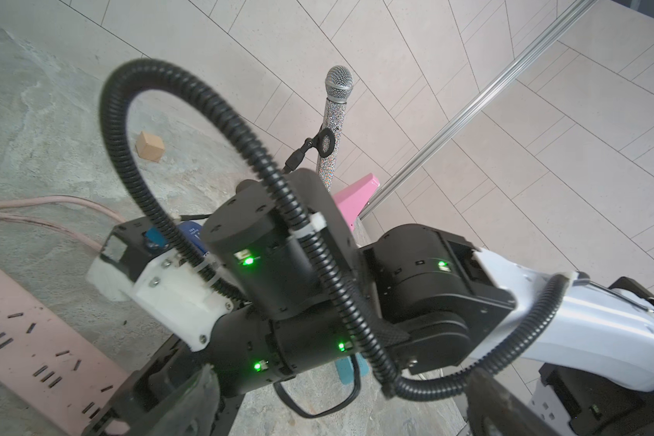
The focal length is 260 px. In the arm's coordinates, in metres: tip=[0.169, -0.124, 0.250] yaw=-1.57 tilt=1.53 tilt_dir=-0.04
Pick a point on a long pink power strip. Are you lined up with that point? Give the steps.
Long pink power strip: pixel (39, 358)
Going straight down, the gripper lands: below the image
Offset right in the image ~ -0.110 m
Offset up in the image ~ 0.072 m
Image right, in the arm's axes = (cos(yaw), sin(yaw)) = (cos(-1.57), sin(-1.57)) = (0.001, -1.000)
Image up, in the arm's axes = (-sin(yaw), cos(yaw)) = (1.000, 0.001)
Move = offset right * image right + offset up * image up = -0.110 * (0.001, -1.000) + 0.072 * (1.000, 0.001) = (0.072, 0.110) m
Target = tip + move = (0.169, -0.124) + (0.072, 0.110) = (0.241, -0.014) m
Distance to move = sqrt(0.072**2 + 0.110**2) = 0.131 m
Lined up (within 0.02 m)? 0.131 >= 0.02, so no
